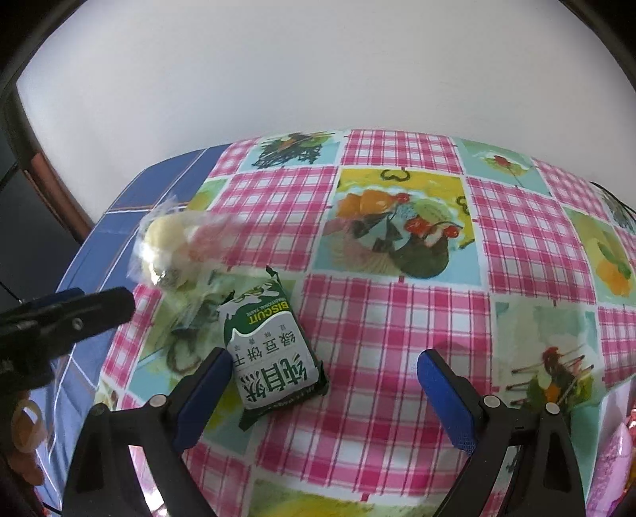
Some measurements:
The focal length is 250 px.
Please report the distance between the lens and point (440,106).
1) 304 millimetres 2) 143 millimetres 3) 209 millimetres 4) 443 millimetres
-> 3
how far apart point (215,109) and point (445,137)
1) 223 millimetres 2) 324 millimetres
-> 2
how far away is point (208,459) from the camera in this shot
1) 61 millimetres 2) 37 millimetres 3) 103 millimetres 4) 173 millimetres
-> 3
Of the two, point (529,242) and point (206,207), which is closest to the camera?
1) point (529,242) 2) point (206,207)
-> 1
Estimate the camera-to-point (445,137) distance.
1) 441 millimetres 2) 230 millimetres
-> 2
